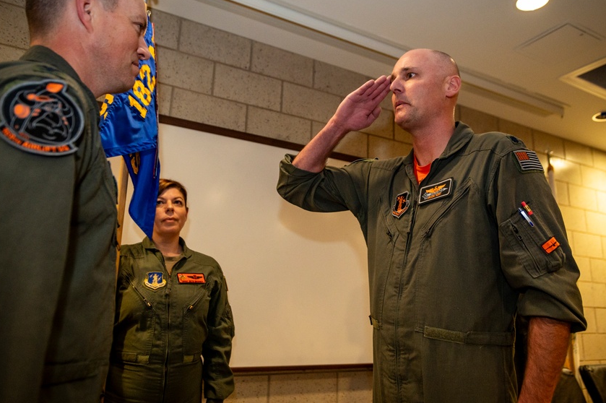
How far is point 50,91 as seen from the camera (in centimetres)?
72

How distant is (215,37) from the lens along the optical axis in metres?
3.03

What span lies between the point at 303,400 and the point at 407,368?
5.75ft

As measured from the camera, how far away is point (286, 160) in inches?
69.6

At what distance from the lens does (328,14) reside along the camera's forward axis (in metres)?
2.91

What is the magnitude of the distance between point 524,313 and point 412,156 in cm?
69

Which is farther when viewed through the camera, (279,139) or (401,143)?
(401,143)

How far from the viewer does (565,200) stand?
4570 mm

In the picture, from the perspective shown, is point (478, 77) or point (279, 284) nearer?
point (279, 284)

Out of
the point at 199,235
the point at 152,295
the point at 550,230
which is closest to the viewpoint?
the point at 550,230

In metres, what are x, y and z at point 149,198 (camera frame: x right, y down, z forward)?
(-0.63, -0.01, 1.90)

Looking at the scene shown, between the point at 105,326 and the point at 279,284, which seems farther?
the point at 279,284

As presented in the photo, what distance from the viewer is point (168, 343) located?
6.75 feet

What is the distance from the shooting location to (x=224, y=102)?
2961mm

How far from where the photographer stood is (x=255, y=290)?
282 centimetres

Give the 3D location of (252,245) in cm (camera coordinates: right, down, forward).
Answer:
(-31, 27, 287)

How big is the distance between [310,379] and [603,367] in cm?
249

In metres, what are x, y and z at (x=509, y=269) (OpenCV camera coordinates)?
(0.56, 0.19, 1.24)

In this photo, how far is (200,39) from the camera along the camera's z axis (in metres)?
2.97

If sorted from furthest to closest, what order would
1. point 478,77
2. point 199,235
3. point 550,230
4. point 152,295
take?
point 478,77, point 199,235, point 152,295, point 550,230

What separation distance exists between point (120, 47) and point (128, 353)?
1431mm

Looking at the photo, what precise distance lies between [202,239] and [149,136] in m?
0.95

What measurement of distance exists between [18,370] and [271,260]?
229 cm
